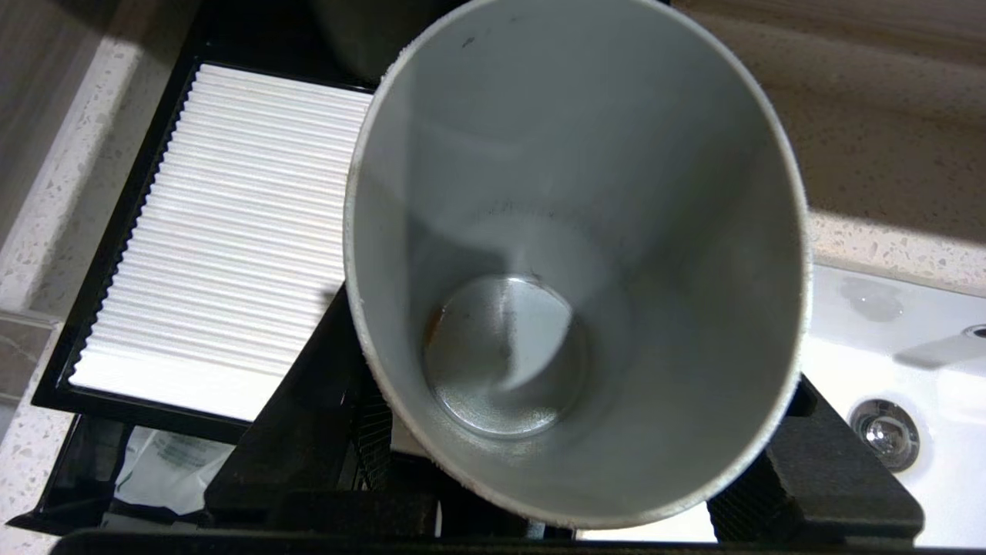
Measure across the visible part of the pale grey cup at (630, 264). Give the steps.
Actual size ≈ 6.9 cm
Edges: (346, 264), (807, 264)
Apparent size = 807 - 346 = 461 px
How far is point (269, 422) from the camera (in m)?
0.080
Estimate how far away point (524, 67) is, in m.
0.096
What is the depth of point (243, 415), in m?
0.182
